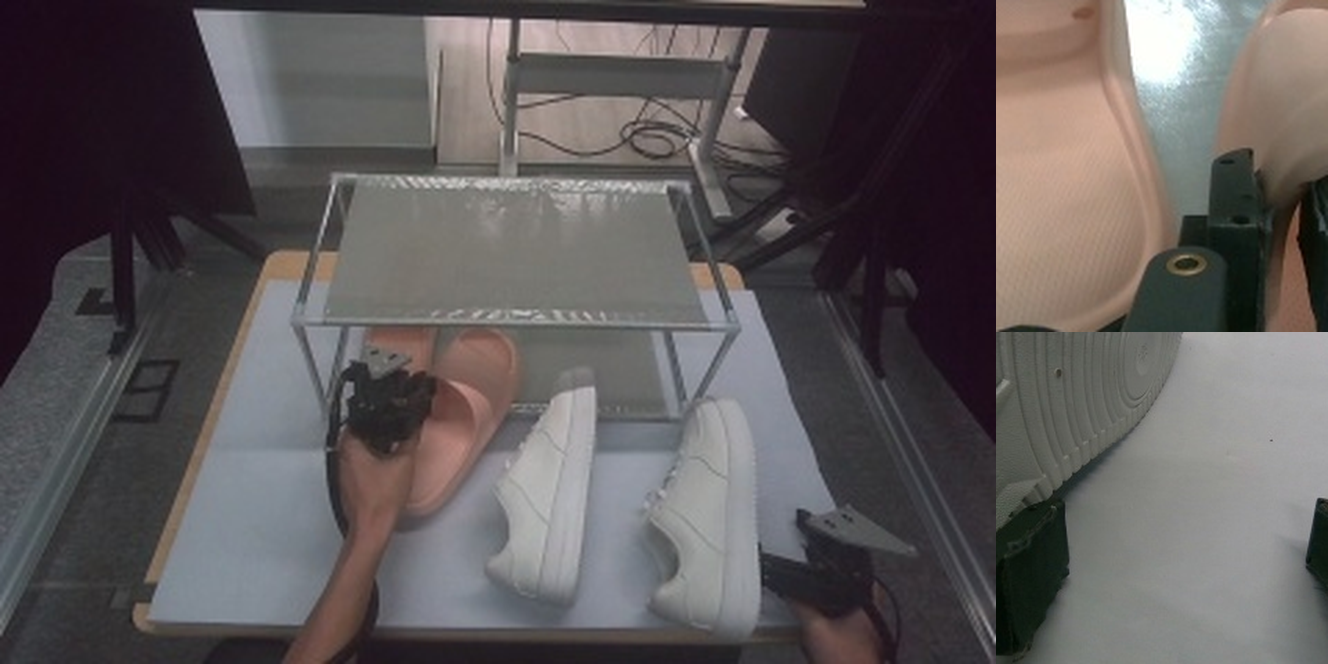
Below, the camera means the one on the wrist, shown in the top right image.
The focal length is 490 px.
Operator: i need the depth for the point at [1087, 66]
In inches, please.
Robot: approx. 8.3 inches
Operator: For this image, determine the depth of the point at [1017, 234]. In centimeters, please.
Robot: approx. 15.5 centimeters
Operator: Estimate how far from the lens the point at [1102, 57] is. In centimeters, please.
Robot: approx. 21.1 centimeters
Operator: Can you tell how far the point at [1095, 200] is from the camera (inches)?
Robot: approx. 6.5 inches
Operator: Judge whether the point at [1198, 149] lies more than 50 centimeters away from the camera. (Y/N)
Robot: N
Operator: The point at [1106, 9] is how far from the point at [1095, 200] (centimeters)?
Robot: approx. 9.5 centimeters
